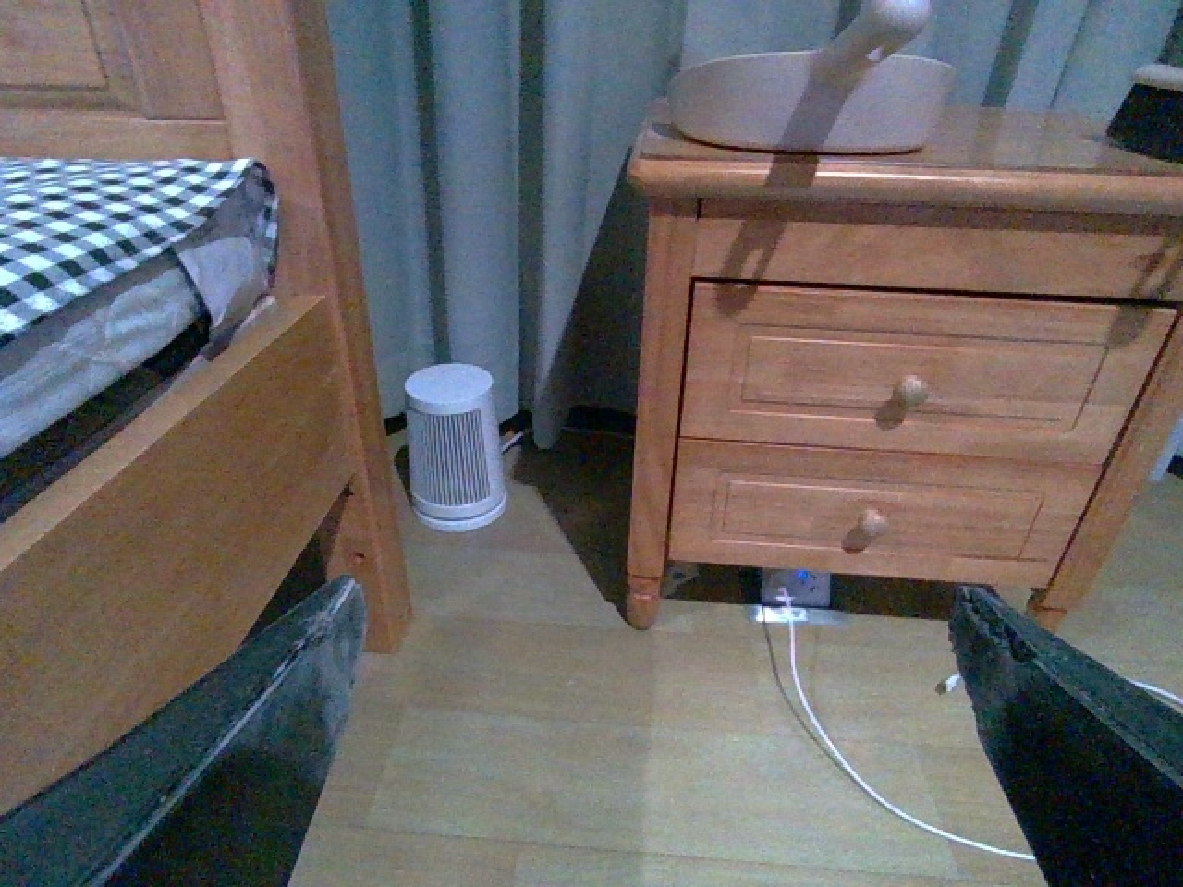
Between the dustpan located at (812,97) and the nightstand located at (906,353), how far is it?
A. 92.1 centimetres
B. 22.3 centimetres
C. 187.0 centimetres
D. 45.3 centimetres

B. 22.3 centimetres

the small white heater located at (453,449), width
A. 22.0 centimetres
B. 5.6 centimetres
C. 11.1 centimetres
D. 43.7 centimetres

C. 11.1 centimetres

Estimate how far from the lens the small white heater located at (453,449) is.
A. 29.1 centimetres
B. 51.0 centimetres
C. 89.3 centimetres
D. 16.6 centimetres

C. 89.3 centimetres

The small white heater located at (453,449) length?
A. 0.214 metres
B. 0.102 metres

A. 0.214 metres

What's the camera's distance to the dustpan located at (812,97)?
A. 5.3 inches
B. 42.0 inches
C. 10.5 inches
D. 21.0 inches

D. 21.0 inches

